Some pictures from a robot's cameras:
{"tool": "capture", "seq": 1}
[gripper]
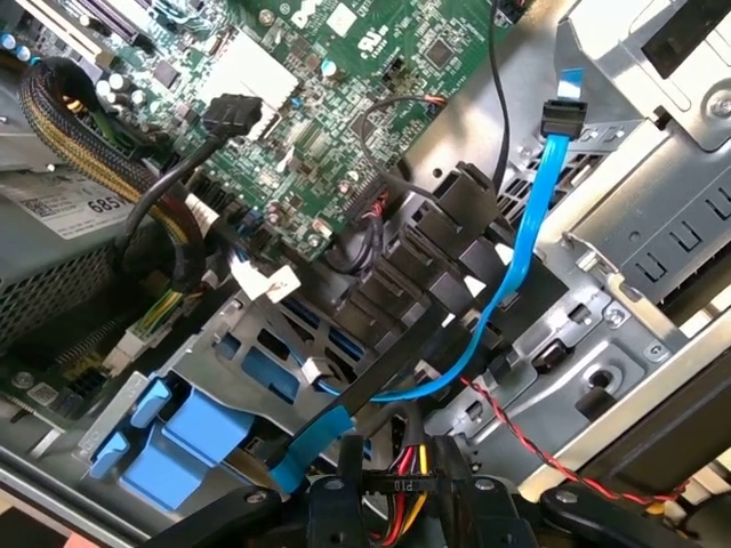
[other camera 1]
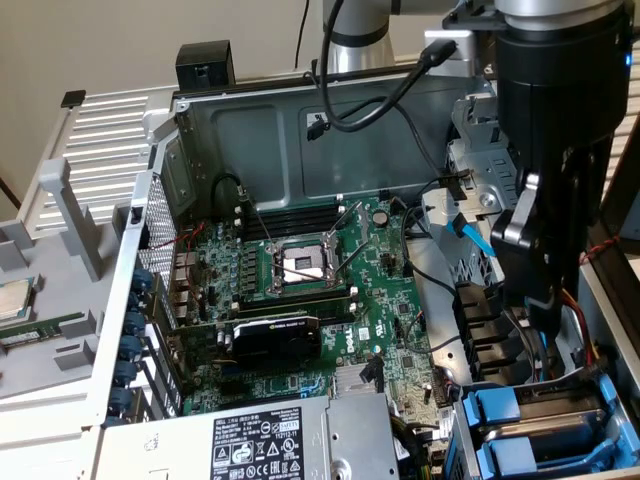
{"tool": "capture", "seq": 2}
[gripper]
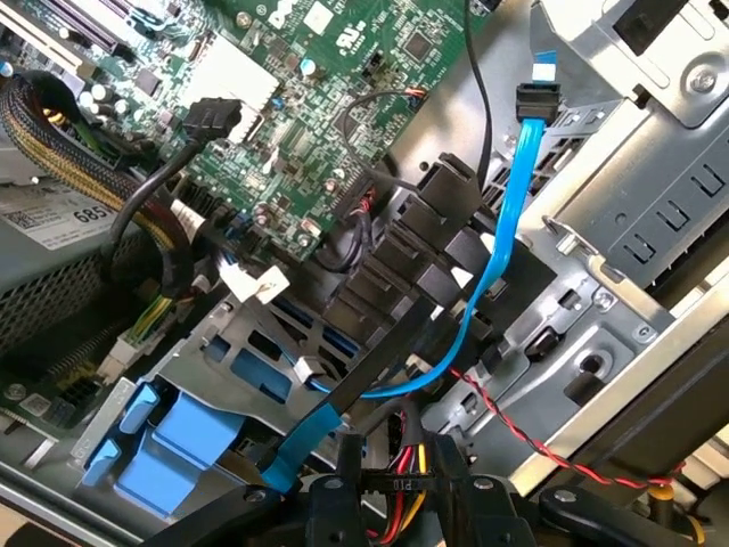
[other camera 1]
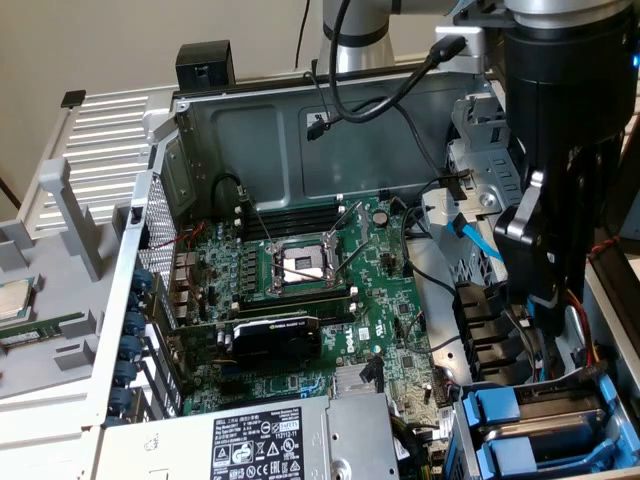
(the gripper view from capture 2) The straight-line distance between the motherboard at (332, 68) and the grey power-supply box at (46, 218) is 6.6 inches.
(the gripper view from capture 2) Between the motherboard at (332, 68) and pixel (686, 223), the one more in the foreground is pixel (686, 223).
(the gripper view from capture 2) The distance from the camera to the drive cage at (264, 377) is 8.3 inches.
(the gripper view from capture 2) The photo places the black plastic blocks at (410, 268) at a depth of 8.4 inches.
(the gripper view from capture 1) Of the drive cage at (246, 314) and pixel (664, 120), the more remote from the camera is the drive cage at (246, 314).
